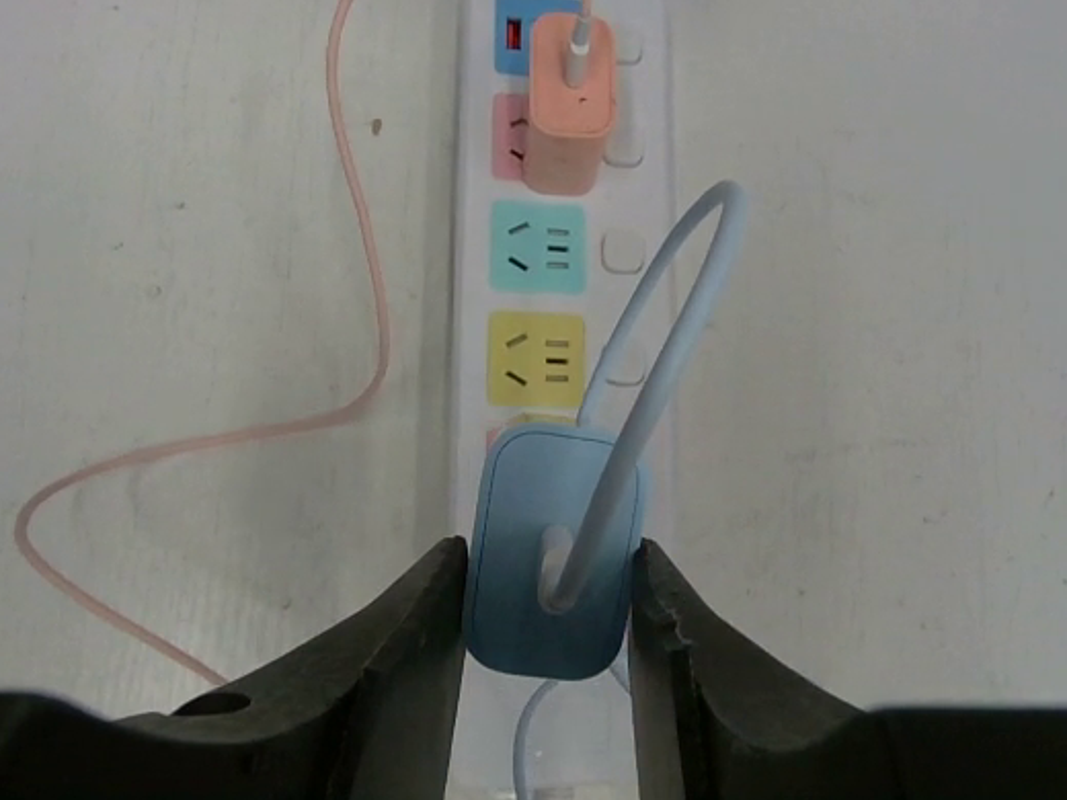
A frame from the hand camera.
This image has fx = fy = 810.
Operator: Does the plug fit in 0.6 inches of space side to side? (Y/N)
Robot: N
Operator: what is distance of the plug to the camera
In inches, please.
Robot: 9.9 inches
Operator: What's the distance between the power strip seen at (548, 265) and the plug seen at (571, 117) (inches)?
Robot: 2.1 inches
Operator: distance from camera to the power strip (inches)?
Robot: 11.3 inches
